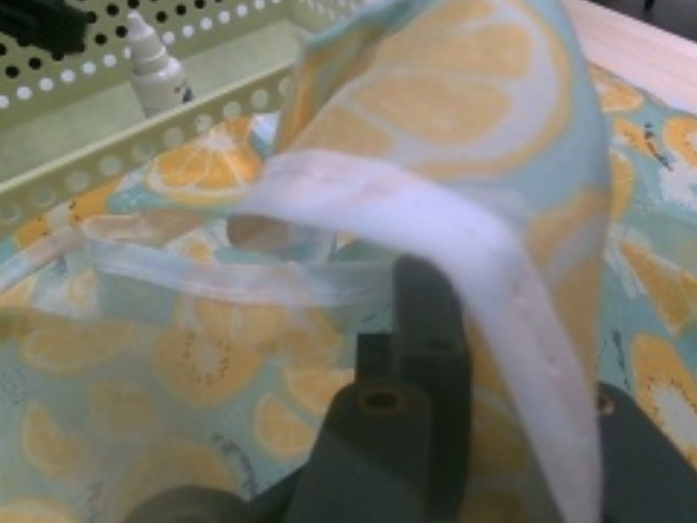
**distance camera the small white dropper bottle
Report lengths in centimeters. Digits only. Write null for anything that's not in the picture.**
35.9

**hey which is further back, the surface at (172, 88) or the surface at (573, 419)**
surface at (172, 88)

**Ranking the surface at (657, 271) and the surface at (561, 440) by distance from the camera, which comes out farther?**
surface at (657, 271)

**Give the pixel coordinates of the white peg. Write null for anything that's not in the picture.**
null

